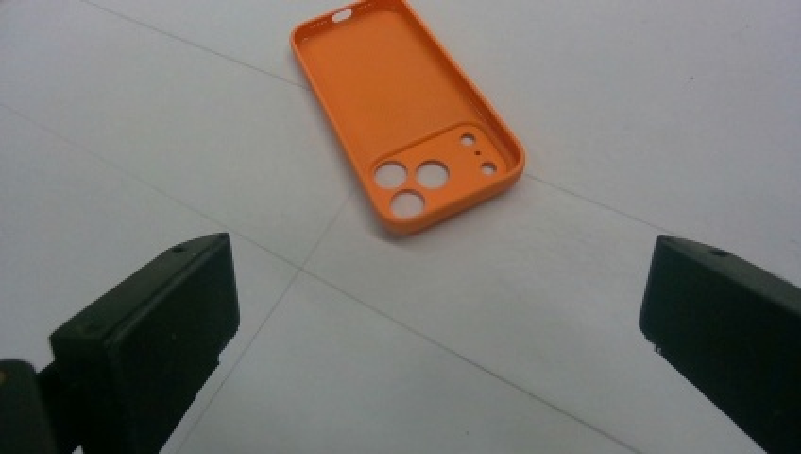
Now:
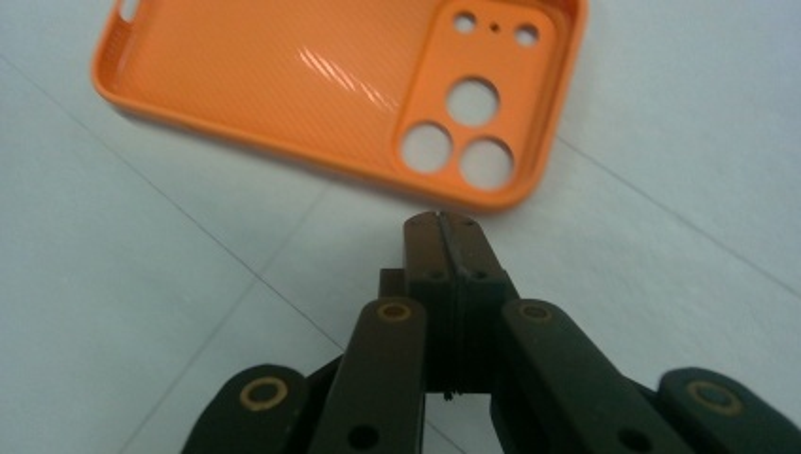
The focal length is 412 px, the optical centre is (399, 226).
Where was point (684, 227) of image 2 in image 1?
[570, 197]
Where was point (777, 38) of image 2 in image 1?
[590, 97]
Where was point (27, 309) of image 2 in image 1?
hidden
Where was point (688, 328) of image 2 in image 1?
[588, 253]
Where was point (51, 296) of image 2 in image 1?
hidden
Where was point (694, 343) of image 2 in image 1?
[593, 262]
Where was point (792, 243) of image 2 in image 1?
[631, 197]
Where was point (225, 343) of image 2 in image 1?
[281, 319]
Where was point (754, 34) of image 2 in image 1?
[579, 97]
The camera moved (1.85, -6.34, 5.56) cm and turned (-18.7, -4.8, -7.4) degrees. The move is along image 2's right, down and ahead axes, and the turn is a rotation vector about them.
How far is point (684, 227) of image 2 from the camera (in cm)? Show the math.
Same point in image 1: (570, 197)
Lens distortion: small
Without the rotation = (570, 197) rotated by (18.7, 4.8, 7.4) degrees = (639, 78)
Parallax in y = 78 - 227 = -149 px
Pixels from centre = 78 - 226 = -148 px
Depth = (focal length * move down - pixels from centre * move ahead) / parallax = (412 * (-6.34) - (-148) * 5.56) / (-149) = (-2612.08 - (-822.88)) / (-149) = -1789.2 / (-149) = 12.0 cm
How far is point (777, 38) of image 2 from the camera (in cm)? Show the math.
Same point in image 1: (590, 97)
Lens distortion: small
Without the rotation = (590, 97) rotated by (18.7, 4.8, 7.4) degrees = (701, -49)
Parallax in y = -49 - 38 = -87 px
Pixels from centre = -49 - 226 = -275 px
Depth = (focal length * move down - pixels from centre * move ahead) / parallax = (412 * (-6.34) - (-275) * 5.56) / (-87) = (-2612.08 - (-1529)) / (-87) = -1083.08 / (-87) = 12.4 cm
